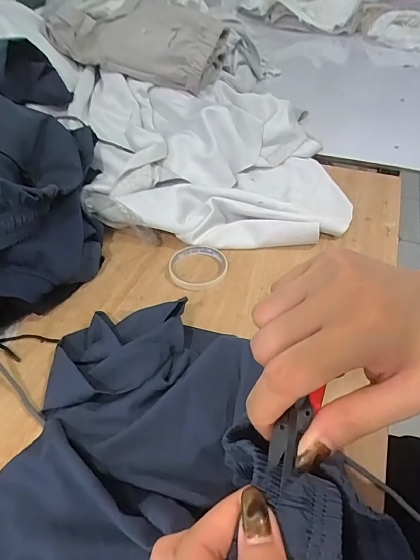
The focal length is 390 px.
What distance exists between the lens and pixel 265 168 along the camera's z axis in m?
0.79

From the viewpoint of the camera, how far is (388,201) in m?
0.71

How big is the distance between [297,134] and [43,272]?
24.47 inches

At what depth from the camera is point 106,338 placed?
1.532 ft

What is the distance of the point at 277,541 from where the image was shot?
0.15 m

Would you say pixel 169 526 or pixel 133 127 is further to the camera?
pixel 133 127

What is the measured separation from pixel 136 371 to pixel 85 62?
65.4 centimetres

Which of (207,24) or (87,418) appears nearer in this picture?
(87,418)

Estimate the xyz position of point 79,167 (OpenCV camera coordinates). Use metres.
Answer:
(-0.202, -0.175, 0.595)

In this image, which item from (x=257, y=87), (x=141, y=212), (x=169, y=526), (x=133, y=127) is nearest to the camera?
(x=169, y=526)

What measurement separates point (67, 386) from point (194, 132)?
532 mm

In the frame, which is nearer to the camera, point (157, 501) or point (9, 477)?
point (157, 501)

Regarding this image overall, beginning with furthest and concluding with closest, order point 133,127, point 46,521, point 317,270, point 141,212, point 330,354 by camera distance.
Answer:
point 133,127 → point 141,212 → point 46,521 → point 317,270 → point 330,354

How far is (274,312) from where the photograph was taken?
0.631 feet

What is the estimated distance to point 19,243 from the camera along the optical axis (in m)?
0.48

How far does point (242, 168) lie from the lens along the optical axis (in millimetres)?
775

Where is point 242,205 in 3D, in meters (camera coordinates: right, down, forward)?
(0.054, -0.124, 0.638)

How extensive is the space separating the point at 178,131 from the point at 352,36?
1151mm

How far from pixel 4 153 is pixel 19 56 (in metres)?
0.28

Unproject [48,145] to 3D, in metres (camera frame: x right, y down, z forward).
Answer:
(-0.241, -0.201, 0.574)

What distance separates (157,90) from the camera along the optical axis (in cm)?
77.2

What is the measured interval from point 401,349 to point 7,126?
1.864 feet

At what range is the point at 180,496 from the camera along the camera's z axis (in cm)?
32.2
